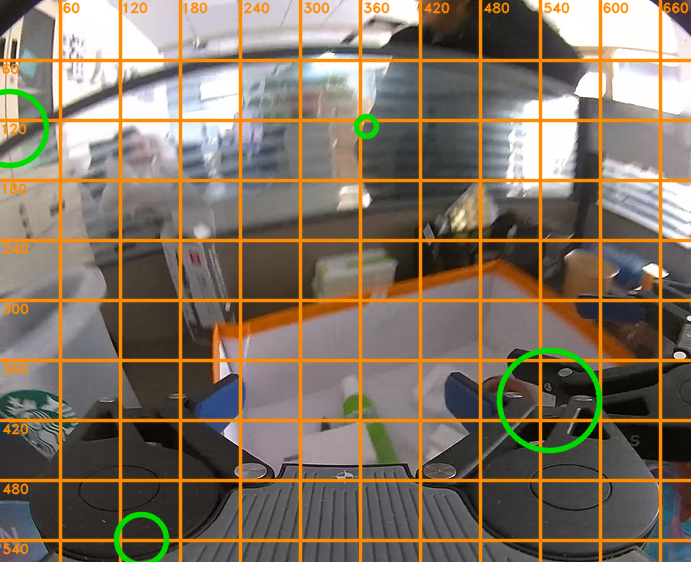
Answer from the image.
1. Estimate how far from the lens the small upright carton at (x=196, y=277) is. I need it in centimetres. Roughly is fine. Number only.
33
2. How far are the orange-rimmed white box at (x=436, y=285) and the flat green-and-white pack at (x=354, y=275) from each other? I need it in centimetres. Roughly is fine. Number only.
12
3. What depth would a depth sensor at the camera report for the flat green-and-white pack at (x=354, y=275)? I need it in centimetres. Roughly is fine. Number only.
39
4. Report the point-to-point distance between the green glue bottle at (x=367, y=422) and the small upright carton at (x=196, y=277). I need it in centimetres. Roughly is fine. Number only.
23
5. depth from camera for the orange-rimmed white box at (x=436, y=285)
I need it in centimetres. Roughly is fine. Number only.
30
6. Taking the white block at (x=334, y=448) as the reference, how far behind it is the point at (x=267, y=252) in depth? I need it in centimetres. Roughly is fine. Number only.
18
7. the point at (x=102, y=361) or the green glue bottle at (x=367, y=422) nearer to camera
point at (x=102, y=361)
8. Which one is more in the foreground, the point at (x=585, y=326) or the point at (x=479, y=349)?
point at (x=585, y=326)
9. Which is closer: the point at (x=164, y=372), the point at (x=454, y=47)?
point at (x=164, y=372)
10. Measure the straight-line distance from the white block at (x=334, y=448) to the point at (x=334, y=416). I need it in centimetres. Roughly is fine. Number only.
7
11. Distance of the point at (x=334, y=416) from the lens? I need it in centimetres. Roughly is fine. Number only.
29
